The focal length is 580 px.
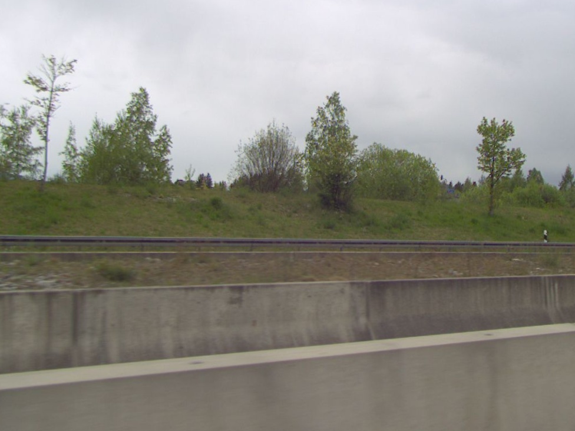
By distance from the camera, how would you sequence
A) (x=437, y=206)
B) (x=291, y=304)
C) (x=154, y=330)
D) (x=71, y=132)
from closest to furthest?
(x=154, y=330)
(x=291, y=304)
(x=71, y=132)
(x=437, y=206)

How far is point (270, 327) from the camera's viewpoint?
261 inches

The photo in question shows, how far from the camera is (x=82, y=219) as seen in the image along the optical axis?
958 inches

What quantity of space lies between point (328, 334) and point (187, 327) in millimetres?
1739

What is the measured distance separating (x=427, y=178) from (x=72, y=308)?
133 ft

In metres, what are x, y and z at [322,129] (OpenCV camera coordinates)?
(2.76, -6.36, 44.91)

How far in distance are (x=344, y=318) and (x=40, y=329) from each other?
3.43 metres

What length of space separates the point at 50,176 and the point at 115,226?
5627 millimetres

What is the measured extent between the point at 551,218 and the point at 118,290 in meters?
46.4

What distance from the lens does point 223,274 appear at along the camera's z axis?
23.8 ft

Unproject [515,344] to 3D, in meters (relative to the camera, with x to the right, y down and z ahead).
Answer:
(3.06, 1.66, 7.60)

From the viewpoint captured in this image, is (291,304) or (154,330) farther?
(291,304)

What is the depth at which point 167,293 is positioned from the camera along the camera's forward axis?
613 centimetres

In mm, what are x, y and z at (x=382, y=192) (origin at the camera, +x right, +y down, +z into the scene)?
(7448, -1715, 45038)

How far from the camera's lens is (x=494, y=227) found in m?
37.8

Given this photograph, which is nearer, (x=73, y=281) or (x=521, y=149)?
(x=73, y=281)

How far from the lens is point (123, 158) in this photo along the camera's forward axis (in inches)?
1270

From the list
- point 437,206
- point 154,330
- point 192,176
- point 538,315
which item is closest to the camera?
point 154,330

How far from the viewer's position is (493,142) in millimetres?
40141

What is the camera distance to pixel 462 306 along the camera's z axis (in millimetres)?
8079

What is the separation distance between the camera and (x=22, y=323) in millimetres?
5437

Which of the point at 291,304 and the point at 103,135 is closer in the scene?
the point at 291,304

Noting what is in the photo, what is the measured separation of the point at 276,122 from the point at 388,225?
9.59 m
